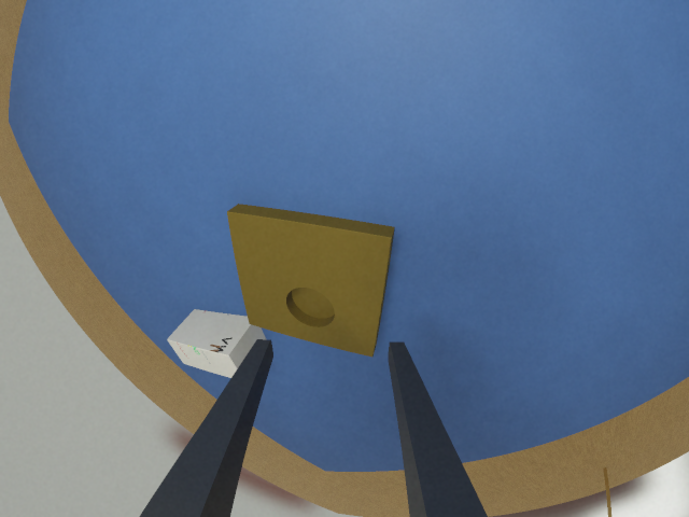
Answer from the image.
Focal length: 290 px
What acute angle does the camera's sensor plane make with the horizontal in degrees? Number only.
36
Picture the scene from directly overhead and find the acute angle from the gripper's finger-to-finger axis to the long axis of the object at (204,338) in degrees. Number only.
11
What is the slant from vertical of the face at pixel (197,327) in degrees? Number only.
0
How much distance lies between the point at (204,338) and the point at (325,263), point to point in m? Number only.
0.153
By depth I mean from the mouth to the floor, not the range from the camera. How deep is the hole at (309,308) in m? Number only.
0.010
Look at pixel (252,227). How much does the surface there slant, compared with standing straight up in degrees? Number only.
90
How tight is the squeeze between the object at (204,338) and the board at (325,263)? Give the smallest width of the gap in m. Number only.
0.005
